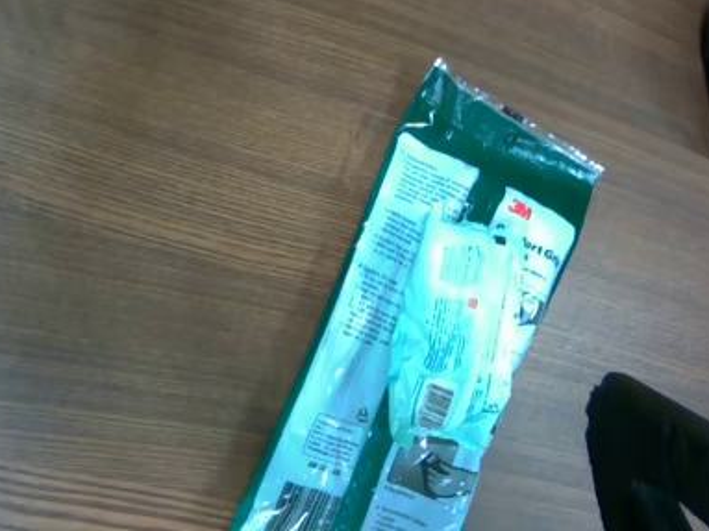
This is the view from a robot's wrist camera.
(1) Determine the lateral and vertical displacement of the end effector required to align it with the green packet located at (343, 478) in the gripper's frame.
Solution: 1.4 in right, then 7.8 in down.
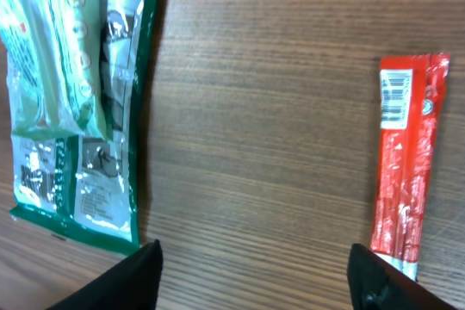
(2) Determine the lateral and vertical displacement of the end effector required to align it with the barcode located at (396, 78) in the gripper's frame.
Solution: 3.1 in right, then 1.8 in up.
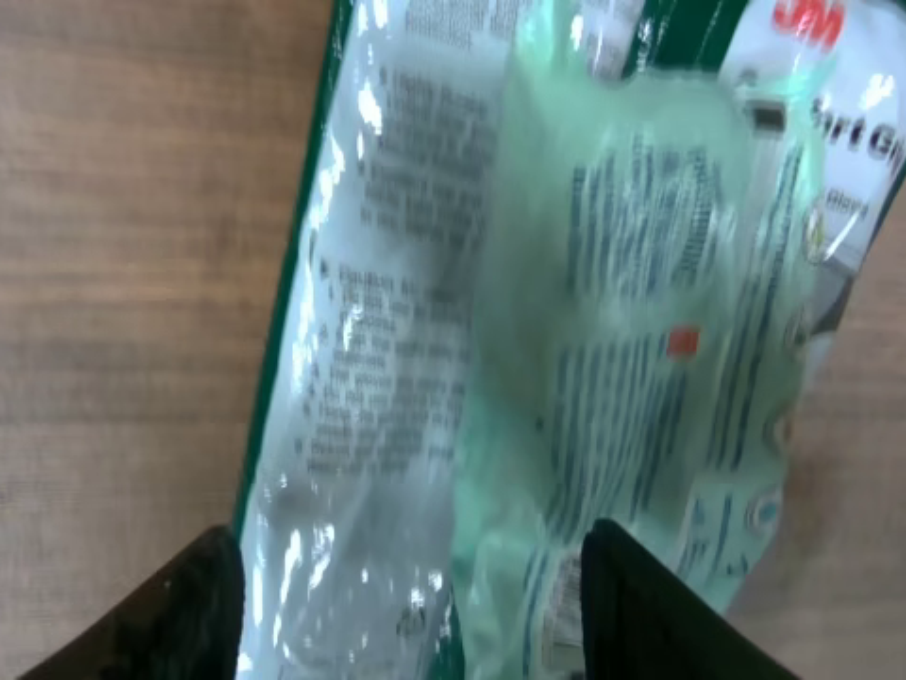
(3) Determine the lateral and vertical displacement of the end effector required to align it with the green glove package located at (608, 169) in the gripper's frame.
Solution: 1.1 in right, then 2.2 in up.
